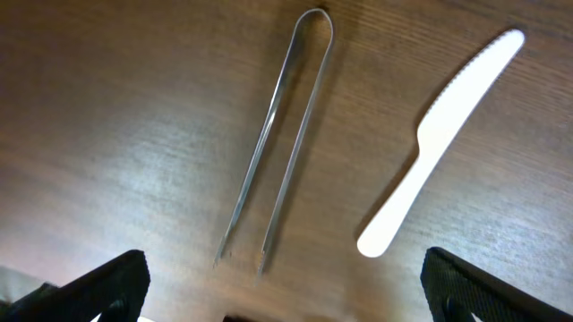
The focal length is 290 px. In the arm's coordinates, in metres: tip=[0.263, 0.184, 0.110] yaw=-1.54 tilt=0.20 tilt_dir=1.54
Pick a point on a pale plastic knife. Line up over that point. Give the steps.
Pale plastic knife: at (450, 110)
Spot straight below the gripper: (320, 138)
Offset right in the picture ≈ 0.078 m
Offset up in the picture ≈ 0.026 m
Picture right, in the arm's axes = (cos(yaw), sin(yaw)) = (cos(-1.54), sin(-1.54)) = (0.031, -1.000)
Picture up, in the arm's axes = (-sin(yaw), cos(yaw)) = (1.000, 0.031)
Move = offset right · picture right + offset up · picture up = 0.078 · (0.031, -1.000) + 0.026 · (1.000, 0.031) = (0.028, -0.077) m
Target = tip + move = (0.263, 0.184) + (0.028, -0.077) = (0.291, 0.107) m
Distance to move = √(0.028² + (-0.077)²) = 0.082 m
Lined up already (within 0.02 m)? 0.082 ≥ 0.02, so no
